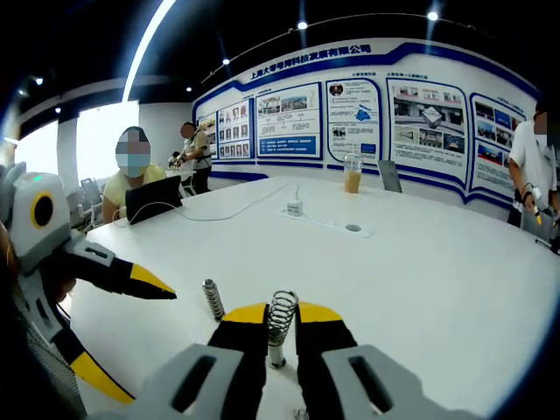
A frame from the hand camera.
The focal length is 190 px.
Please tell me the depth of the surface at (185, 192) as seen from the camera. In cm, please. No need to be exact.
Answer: About 215cm
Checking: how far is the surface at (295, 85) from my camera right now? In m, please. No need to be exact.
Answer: About 2.08m
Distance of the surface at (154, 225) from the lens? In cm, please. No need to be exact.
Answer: About 46cm
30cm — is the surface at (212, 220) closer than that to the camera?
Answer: No
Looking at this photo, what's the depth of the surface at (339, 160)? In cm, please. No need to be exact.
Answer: About 211cm
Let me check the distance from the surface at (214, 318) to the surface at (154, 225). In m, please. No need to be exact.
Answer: About 0.43m
